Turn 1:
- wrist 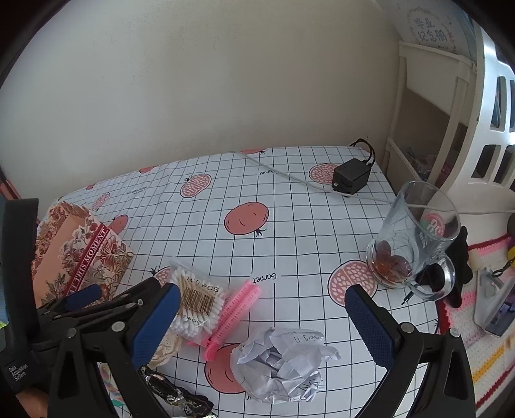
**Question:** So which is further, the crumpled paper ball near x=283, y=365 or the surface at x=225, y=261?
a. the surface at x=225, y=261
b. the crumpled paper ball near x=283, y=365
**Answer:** a

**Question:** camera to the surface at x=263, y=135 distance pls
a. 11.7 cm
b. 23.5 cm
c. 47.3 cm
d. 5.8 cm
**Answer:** c

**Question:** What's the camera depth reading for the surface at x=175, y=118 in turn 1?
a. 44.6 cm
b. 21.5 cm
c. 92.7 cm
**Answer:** a

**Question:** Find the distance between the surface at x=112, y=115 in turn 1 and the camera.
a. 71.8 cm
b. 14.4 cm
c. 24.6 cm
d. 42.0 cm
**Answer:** d

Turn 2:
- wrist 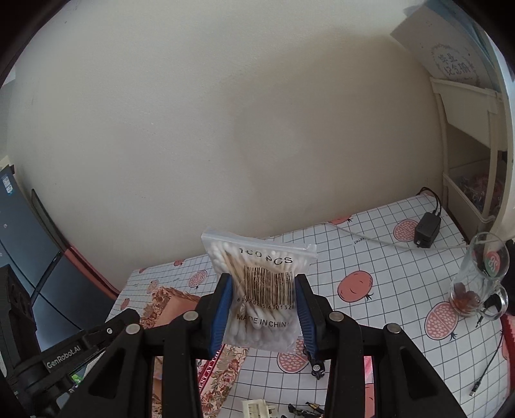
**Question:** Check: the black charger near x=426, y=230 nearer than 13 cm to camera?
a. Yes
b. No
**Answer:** b

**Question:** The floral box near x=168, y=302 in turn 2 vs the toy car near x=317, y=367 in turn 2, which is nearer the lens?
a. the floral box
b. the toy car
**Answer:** b

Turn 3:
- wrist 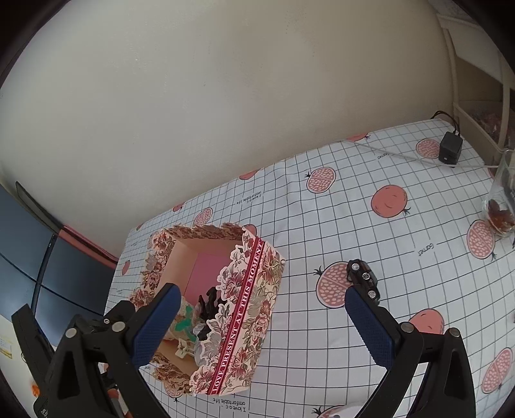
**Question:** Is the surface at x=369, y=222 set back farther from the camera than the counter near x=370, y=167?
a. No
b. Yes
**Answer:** a

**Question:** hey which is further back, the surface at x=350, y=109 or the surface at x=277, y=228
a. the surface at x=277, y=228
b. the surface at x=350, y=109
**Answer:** b

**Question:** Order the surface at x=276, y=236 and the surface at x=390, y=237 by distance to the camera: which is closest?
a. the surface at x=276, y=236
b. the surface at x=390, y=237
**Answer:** b

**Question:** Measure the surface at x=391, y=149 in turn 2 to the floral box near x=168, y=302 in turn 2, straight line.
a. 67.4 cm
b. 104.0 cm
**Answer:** a

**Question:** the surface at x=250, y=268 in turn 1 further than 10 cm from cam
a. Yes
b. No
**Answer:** a

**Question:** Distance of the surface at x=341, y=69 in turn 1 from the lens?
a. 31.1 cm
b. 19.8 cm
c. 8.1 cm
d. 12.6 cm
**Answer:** a

